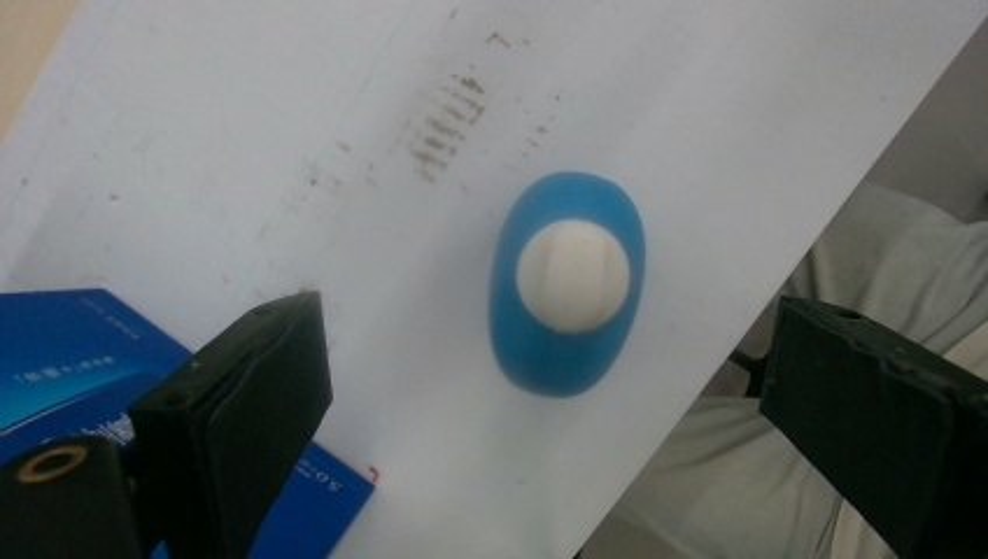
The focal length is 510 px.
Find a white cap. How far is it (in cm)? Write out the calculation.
Position in the image: (572, 273)
Edge pixels: (572, 220), (572, 331)
Size in pixels = 331 - 220 = 111 px
Physical size ≈ 3.3 cm
Depth = focal length * physical size / size in pixels = 510 * 3.3 / 111 = 15.2 cm
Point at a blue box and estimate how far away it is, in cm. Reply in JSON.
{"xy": [71, 359], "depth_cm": 28.2}
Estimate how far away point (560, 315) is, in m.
0.147
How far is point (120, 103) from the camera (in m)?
0.353
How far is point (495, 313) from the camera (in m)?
0.174
